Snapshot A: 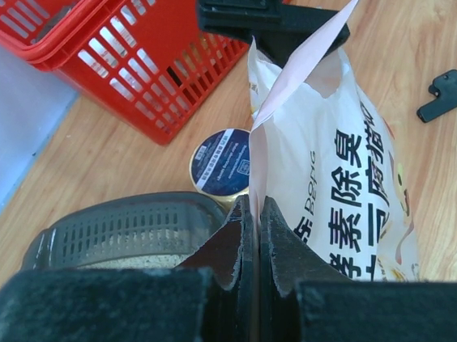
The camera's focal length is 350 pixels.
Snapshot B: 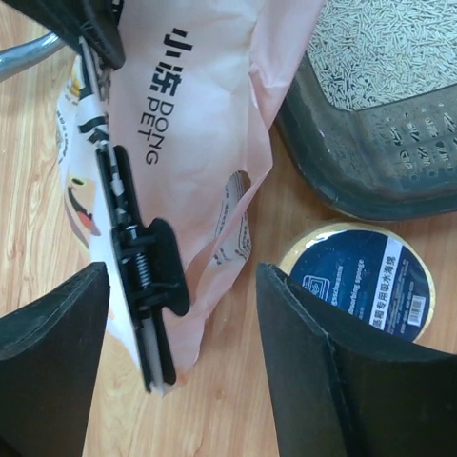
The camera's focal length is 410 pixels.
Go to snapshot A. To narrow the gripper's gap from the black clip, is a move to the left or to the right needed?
right
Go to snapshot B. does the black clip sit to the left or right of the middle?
left
